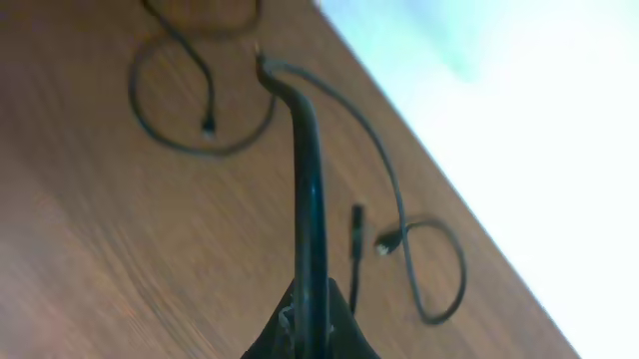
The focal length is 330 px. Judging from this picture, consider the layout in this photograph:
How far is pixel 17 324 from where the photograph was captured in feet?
0.942

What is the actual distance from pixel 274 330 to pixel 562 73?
38.1 centimetres

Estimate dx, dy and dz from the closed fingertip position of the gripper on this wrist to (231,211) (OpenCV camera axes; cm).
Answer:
(-10.3, 0.3, 28.2)

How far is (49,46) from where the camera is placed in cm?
35.3

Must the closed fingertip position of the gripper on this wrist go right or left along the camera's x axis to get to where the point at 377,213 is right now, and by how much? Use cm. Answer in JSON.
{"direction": "right", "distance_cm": 8.0}

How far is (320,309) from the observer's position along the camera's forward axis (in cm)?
6.7

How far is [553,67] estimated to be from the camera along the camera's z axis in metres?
0.321

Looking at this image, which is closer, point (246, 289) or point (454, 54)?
point (246, 289)

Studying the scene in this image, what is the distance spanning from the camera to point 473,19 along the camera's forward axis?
0.350m

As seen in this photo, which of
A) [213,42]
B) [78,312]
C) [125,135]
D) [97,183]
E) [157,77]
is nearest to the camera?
[78,312]

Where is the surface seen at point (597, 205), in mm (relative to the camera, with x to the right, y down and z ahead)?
(314, 29, 364)

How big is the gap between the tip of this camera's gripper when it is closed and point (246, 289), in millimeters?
293

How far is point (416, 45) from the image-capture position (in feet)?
1.372

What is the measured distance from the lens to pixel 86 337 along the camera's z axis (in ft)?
0.989

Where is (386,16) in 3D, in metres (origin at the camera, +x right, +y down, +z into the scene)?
(0.088, -0.217, 0.427)

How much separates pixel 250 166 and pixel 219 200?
57mm

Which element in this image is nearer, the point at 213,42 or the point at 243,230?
the point at 243,230

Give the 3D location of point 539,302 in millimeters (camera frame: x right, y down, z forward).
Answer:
(347, 194, 508)

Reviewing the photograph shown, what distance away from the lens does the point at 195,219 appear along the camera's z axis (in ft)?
1.185

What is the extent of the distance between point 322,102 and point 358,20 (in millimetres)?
129

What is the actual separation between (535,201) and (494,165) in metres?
0.069

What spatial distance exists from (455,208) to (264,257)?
11.86 inches

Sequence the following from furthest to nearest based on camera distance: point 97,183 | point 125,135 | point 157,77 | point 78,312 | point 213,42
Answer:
1. point 213,42
2. point 157,77
3. point 125,135
4. point 97,183
5. point 78,312

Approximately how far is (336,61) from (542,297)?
0.485 meters

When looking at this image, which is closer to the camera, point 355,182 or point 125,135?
point 125,135

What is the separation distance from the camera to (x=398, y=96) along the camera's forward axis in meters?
0.488

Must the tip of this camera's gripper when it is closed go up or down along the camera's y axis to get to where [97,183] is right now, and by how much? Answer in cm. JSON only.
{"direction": "up", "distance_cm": 3.0}
